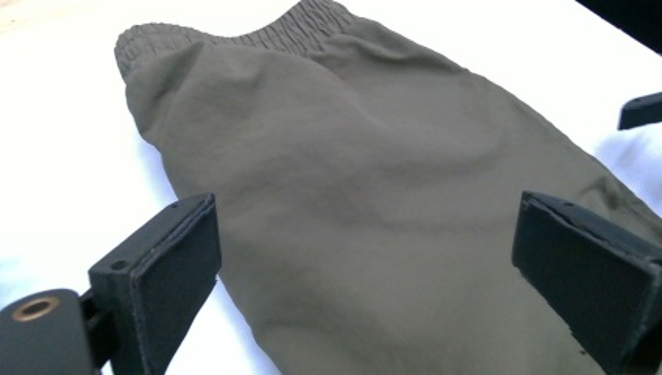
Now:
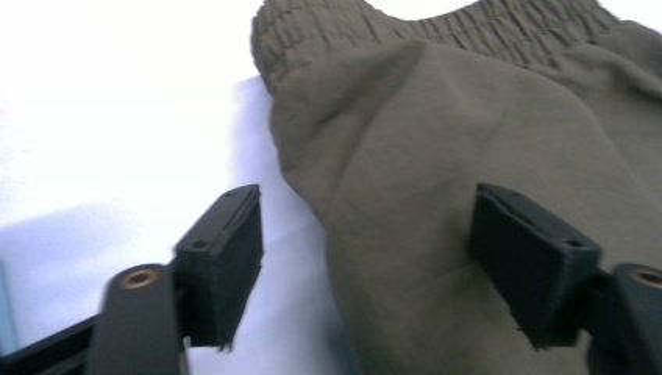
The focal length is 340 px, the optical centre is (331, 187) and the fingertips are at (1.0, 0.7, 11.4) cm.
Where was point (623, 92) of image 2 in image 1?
[368, 60]
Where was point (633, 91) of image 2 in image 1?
[372, 57]
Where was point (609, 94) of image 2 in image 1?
[361, 62]
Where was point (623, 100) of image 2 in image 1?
[371, 64]
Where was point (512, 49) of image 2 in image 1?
[298, 44]
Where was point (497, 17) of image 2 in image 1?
[289, 27]
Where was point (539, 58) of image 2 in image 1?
[313, 46]
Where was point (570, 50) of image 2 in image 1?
[328, 39]
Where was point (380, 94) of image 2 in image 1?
[184, 75]
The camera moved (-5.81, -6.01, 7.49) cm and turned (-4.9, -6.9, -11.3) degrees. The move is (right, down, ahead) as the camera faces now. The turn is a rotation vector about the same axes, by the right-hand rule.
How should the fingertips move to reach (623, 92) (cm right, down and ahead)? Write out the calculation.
In image 1: (368, 60)
Lens distortion: small
Without the rotation = (368, 60) rotated by (4.9, 6.9, 11.3) degrees = (441, 37)
Shift in x = 441 − 623 = -182 px
Pixels from centre = 441 − 331 = 110 px
Depth = (focal length × move right − pixels from centre × move ahead) ÷ shift = (340 × (-5.81) − 110 × 7.49) ÷ (-182) = (-1975.4 − 823.9) ÷ (-182) = -2799.3 ÷ (-182) = 15.4 cm
Right of the camera ≈ 13.4 cm
Down from the camera ≈ -4.3 cm
From the fingertips = (right, down, depth) − fingertips = (13.4, -4.3, 15.4) − (1.0, 0.7, 11.4) = (12.4, -5.0, 4.0) cm
Between the fingers? no
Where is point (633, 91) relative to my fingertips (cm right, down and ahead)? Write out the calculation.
In image 1: (372, 57)
Lens distortion: small
Without the rotation = (372, 57) rotated by (4.9, 6.9, 11.3) degrees = (446, 34)
Shift in x = 446 − 633 = -187 px
Pixels from centre = 446 − 331 = 115 px
Depth = (focal length × move right − pixels from centre × move ahead) ÷ shift = (340 × (-5.81) − 115 × 7.49) ÷ (-187) = (-1975.4 − 861.35) ÷ (-187) = -2836.75 ÷ (-187) = 15.2 cm
Right of the camera = (x − centre x) × depth ÷ focal length = (633 − 331) × 15.2 ÷ 340 = 13.5 cm
Down from the camera = (y − centre y) × depth ÷ focal length = (91 − 187) × 15.2 ÷ 340 = -4.3 cm
From the fingertips = (right, down, depth) − fingertips = (13.5, -4.3, 15.2) − (1.0, 0.7, 11.4) = (12.5, -5.0, 3.8) cm
Between the fingers? no
